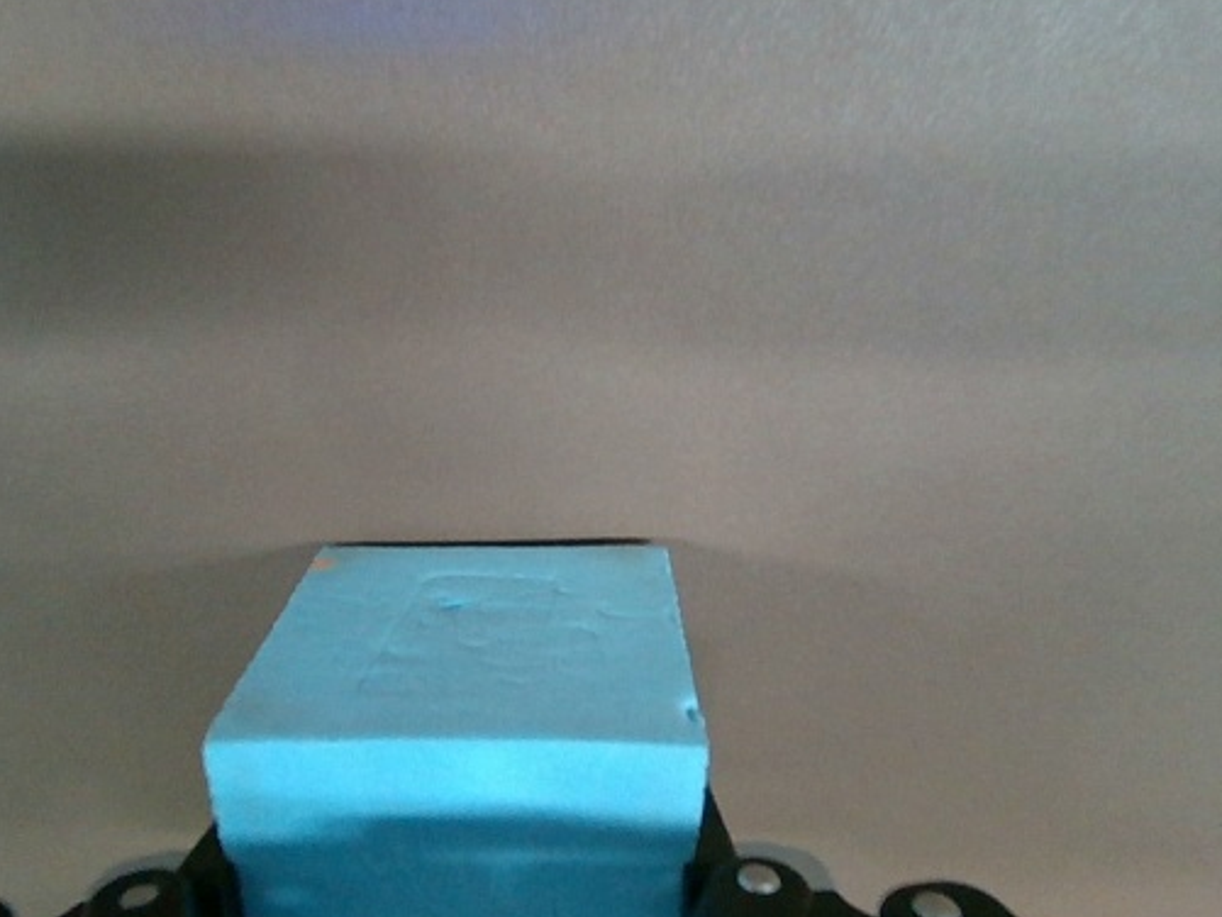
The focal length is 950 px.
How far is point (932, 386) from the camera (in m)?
0.160
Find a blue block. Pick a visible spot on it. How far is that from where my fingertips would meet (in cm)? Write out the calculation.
Where the fingertips would meet: pixel (480, 784), depth: about 16.4 cm
Blue block: pixel (457, 754), depth: about 10.8 cm
Ahead = object depth - fingertip depth = 10.8 - 16.4 = -5.6 cm
Right of the fingertips: about 0.1 cm
Down from the fingertips: about -2.4 cm
Straight-line distance = sqrt(ahead^2 + right^2 + down^2) = sqrt((-5.6)^2 + 0.1^2 + (-2.4)^2) = 6.1 cm
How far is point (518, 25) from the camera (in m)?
0.136
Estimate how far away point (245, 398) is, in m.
0.158
